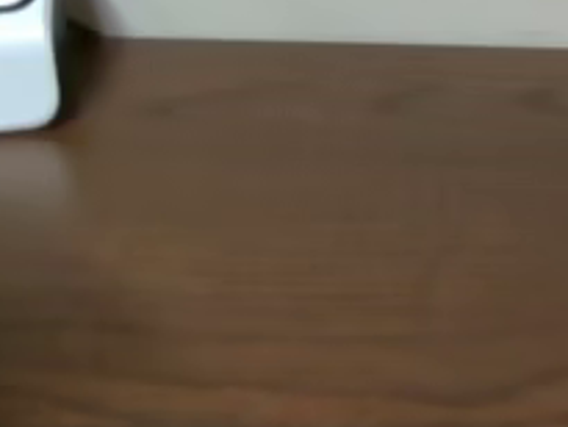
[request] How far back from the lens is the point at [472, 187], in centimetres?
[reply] 44.6 centimetres
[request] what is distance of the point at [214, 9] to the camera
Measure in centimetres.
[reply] 60.9 centimetres
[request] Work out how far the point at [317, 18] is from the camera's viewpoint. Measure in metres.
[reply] 0.603 metres
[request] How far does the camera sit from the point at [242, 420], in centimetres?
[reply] 32.8 centimetres
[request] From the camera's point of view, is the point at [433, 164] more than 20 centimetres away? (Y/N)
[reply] Y
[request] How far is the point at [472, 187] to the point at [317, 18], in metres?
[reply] 0.209 metres
